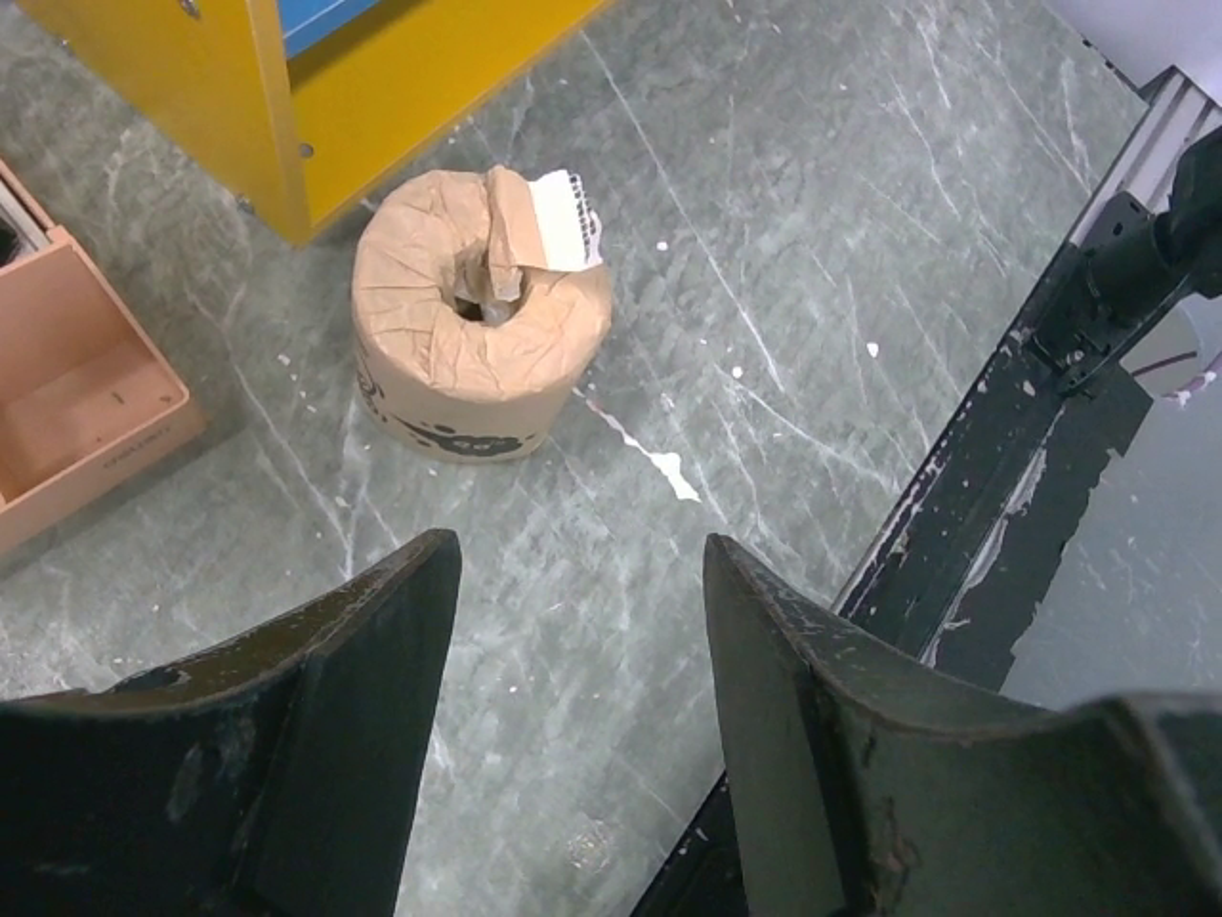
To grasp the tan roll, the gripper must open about 10.4 centimetres.
